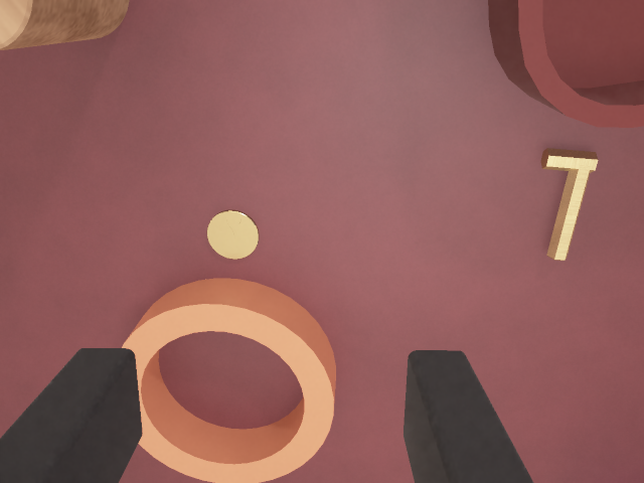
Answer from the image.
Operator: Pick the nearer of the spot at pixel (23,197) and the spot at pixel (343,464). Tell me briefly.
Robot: The spot at pixel (23,197) is closest.
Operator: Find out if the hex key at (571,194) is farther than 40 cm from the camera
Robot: No
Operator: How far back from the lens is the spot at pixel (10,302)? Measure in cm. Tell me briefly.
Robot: About 26.6 cm.
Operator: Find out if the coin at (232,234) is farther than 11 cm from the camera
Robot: Yes
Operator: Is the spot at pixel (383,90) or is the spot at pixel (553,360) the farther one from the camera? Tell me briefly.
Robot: The spot at pixel (553,360) is the farther one.
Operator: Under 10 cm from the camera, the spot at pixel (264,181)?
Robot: No
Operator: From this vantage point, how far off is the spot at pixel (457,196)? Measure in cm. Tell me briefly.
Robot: Approximately 23.0 cm.
